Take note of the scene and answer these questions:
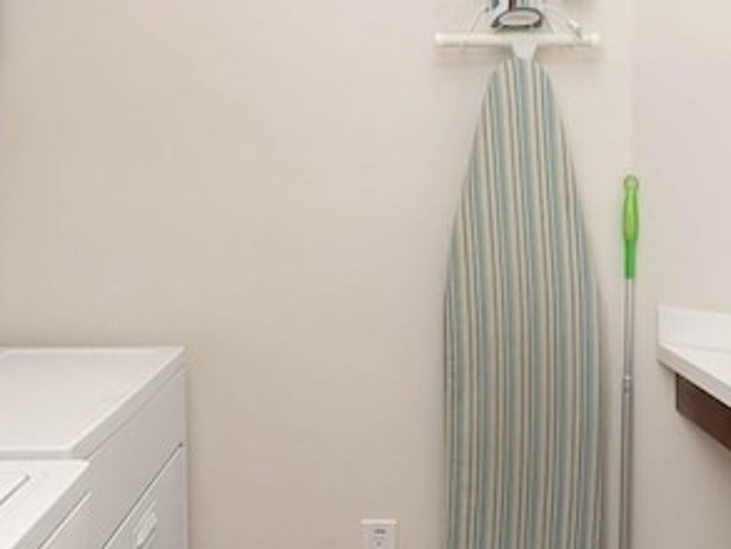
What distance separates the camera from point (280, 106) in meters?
1.71

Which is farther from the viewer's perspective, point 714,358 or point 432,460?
point 432,460

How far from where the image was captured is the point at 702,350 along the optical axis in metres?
1.59

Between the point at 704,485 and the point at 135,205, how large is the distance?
1448 mm

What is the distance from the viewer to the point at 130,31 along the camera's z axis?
5.56 feet

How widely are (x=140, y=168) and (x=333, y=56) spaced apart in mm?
525

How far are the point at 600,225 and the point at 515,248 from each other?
0.23 metres

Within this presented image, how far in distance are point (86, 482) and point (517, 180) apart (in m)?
1.04

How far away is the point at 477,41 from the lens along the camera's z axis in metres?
1.63

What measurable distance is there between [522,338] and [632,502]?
477mm

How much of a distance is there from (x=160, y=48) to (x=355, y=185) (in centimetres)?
56

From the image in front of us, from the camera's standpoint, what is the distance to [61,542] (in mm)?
999

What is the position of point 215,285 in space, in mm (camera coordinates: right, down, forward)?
(-350, 16, 1777)

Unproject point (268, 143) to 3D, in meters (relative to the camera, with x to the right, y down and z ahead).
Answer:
(-0.23, -0.32, 1.72)

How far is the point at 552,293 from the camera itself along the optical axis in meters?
1.66

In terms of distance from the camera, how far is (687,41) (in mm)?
1551

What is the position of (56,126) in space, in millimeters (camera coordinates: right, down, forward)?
(-727, -358, 1735)

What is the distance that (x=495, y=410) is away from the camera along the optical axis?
5.55ft

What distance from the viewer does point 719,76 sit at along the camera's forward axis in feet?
4.96
